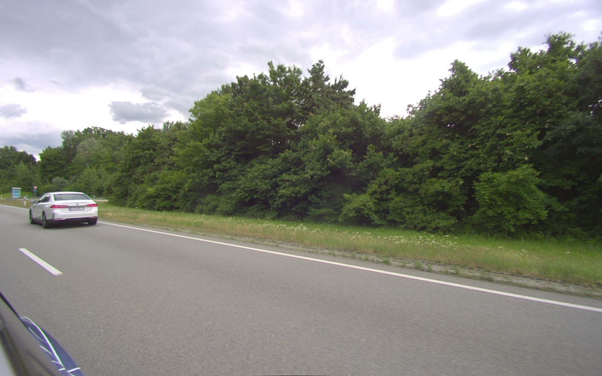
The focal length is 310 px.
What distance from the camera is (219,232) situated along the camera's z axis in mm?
11568

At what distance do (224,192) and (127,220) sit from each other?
8835 mm

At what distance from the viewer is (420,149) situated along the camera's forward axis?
50.3 feet

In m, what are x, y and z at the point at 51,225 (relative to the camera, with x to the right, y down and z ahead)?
(-9.38, 1.44, 12.00)

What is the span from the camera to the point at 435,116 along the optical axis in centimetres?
1500

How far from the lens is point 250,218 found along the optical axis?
2278 cm

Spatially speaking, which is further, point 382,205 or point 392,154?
point 392,154

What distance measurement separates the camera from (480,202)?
567 inches

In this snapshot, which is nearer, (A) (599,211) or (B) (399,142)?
(A) (599,211)

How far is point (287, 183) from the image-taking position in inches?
825

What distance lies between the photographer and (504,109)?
13.3m

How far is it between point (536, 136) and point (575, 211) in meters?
3.58

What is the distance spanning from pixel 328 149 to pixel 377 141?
3.05 metres

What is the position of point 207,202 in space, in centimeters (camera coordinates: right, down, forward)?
(-765, 132, 2686)

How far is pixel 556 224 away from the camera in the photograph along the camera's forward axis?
12.0m

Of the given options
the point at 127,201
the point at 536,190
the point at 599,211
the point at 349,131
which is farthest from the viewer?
the point at 127,201

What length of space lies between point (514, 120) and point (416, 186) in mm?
4654

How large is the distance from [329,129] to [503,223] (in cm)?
1035

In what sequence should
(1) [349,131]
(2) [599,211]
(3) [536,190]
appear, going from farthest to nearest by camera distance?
(1) [349,131]
(2) [599,211]
(3) [536,190]

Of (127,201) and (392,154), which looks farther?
(127,201)

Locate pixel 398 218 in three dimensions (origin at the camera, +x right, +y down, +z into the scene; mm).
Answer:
(5030, 1522, 15445)

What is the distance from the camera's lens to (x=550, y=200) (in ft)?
38.5

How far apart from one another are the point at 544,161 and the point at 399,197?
6.17 m
